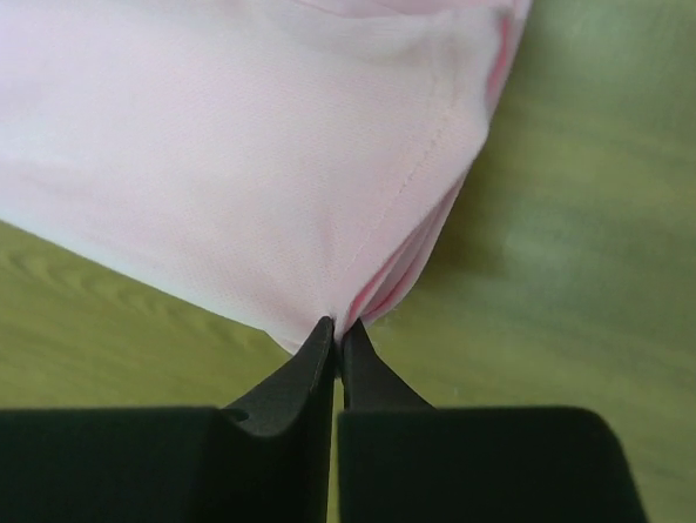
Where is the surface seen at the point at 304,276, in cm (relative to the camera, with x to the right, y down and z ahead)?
(-1.6, 0.6, 17.4)

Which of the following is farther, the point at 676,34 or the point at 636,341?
the point at 636,341

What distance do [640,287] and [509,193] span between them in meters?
0.056

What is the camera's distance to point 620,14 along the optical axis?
4.99 inches

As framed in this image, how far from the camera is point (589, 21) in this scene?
0.129 metres

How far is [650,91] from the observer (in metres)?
0.132

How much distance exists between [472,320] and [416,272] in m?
0.036

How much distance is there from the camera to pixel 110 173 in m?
0.181

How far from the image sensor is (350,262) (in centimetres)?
16.4

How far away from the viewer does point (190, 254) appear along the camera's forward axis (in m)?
0.185

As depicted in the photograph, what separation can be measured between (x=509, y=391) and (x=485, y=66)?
126 mm

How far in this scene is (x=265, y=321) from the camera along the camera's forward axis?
0.186 meters

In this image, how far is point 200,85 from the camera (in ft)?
0.524

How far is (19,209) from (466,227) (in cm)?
19.0

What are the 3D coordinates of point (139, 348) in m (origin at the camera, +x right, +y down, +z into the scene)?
(-0.105, 0.044, 0.232)

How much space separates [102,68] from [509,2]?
140 mm

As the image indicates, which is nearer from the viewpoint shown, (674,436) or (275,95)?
(275,95)

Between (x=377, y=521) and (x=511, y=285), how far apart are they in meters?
0.151

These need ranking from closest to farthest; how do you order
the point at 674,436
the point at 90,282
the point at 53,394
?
the point at 674,436, the point at 90,282, the point at 53,394

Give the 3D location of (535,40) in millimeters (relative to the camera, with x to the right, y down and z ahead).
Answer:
(56, -65, 135)

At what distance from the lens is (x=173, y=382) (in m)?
0.236

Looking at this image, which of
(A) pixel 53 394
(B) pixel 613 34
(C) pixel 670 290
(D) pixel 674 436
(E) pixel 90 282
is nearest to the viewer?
(B) pixel 613 34

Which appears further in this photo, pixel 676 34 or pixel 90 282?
pixel 90 282
